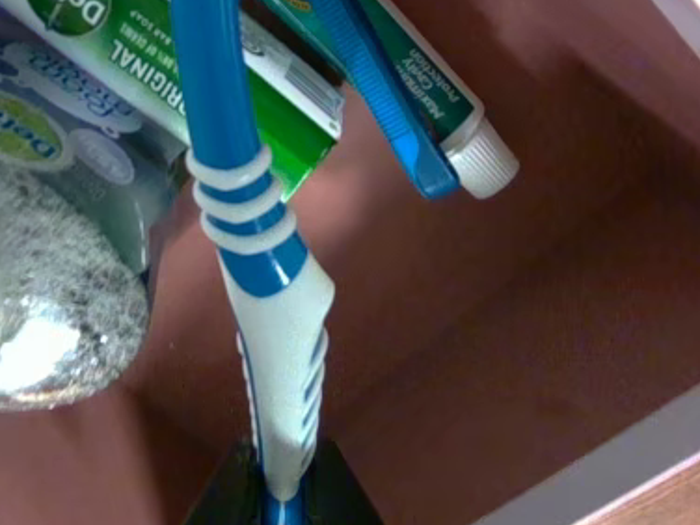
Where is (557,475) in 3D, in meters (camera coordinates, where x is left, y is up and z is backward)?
(-0.047, -0.049, -0.143)

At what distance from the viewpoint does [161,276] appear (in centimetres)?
20.6

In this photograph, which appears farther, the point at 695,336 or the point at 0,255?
the point at 695,336

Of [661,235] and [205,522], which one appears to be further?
[661,235]

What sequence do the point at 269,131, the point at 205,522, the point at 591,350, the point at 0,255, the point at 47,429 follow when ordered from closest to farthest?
the point at 205,522
the point at 0,255
the point at 269,131
the point at 591,350
the point at 47,429

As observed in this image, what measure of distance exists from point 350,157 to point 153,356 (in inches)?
4.13

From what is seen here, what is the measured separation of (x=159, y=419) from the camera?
229mm

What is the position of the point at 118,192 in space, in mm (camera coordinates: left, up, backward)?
(44, 13, -112)

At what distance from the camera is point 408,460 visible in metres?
0.186

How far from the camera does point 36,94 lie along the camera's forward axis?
113mm

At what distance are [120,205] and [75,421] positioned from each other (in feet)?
0.400

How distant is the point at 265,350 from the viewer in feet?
0.248

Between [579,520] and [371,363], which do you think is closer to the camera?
[579,520]

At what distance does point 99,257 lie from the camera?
99 mm

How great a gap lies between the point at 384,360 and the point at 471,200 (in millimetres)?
66

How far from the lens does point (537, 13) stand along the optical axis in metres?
0.169

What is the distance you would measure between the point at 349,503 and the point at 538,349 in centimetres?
12.0

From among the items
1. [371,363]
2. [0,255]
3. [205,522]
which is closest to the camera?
[205,522]

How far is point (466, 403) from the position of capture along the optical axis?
7.28 inches

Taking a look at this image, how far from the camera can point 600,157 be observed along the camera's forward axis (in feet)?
0.618

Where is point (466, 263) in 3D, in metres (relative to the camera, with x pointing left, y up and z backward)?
(-0.038, 0.000, -0.204)

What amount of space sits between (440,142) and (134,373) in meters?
0.142

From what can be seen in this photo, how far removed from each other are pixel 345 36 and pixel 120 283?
8.5cm
